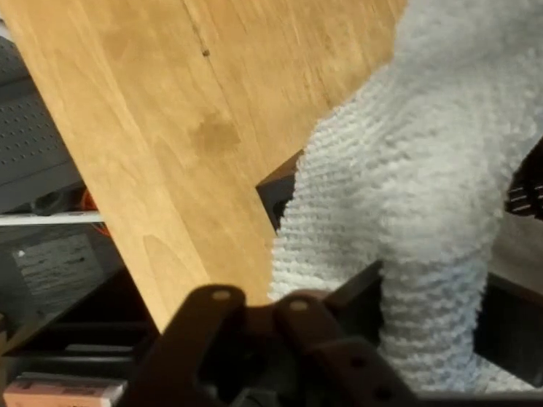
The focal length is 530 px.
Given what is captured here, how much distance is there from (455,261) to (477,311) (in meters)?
0.02

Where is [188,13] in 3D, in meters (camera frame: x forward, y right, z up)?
(0.386, -0.059, 0.136)

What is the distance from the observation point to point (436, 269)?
0.13 meters

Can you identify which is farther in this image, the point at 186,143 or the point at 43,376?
the point at 43,376

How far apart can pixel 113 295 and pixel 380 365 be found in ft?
4.54

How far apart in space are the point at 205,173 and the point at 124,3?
137 mm

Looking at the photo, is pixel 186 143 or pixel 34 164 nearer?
pixel 186 143

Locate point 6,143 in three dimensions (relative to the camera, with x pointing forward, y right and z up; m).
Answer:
(1.126, -0.532, 0.122)

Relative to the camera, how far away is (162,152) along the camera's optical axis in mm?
430

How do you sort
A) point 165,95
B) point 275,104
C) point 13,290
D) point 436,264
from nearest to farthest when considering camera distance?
1. point 436,264
2. point 275,104
3. point 165,95
4. point 13,290

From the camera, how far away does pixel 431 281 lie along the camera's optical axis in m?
0.13

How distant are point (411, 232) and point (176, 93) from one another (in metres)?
0.31

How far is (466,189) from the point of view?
13.5cm

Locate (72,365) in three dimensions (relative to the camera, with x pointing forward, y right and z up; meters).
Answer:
(1.133, -0.404, -0.331)

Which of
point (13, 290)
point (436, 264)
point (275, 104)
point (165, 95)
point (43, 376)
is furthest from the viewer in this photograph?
point (13, 290)

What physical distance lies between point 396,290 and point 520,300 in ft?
0.10

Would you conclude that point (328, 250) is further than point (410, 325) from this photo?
Yes

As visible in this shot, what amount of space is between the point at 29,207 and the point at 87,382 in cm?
72.2

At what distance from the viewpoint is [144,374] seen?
0.325 ft

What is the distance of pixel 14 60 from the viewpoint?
1.09 metres

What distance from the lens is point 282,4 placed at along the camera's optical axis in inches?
14.26

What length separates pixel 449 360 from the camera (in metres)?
0.13

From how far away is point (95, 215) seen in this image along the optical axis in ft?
5.09
